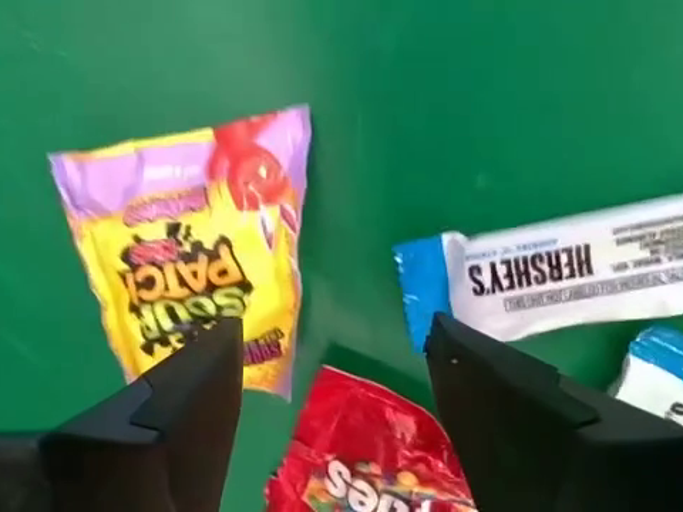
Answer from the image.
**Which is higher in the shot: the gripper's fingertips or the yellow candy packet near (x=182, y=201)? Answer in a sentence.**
The yellow candy packet near (x=182, y=201) is higher in the shot.

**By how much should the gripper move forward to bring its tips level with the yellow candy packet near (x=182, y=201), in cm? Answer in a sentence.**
Moving straight along its axis, the tool tip reaches the level of the yellow candy packet near (x=182, y=201) after 3.0cm.

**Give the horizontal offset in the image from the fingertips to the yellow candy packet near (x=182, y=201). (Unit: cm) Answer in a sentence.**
The side-to-side move that centers the gripper on the yellow candy packet near (x=182, y=201) is 4.2cm to the left.

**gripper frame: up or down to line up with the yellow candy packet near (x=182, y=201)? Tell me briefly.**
It's up.

